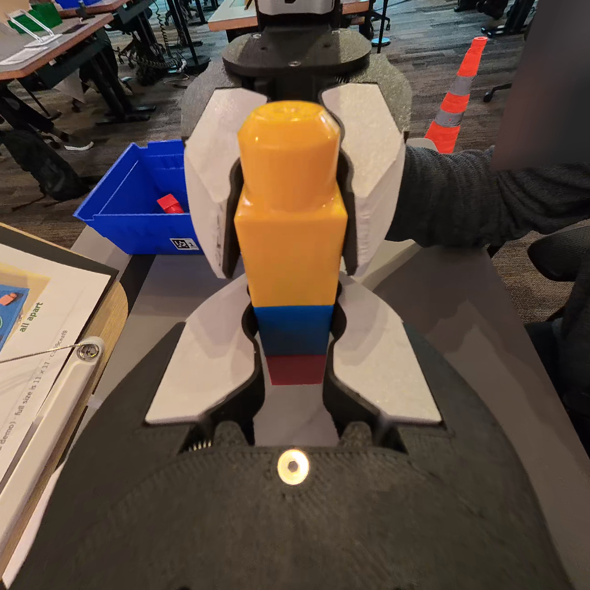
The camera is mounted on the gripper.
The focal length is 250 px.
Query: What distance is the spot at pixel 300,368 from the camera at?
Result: It's 5.1 inches away.
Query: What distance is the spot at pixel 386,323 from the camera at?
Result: It's 3.6 inches away.
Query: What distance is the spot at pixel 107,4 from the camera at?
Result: It's 76.6 inches away.
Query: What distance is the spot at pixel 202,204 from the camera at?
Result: It's 3.1 inches away.
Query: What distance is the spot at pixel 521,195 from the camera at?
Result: It's 11.1 inches away.
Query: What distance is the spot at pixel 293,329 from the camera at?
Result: It's 4.1 inches away.
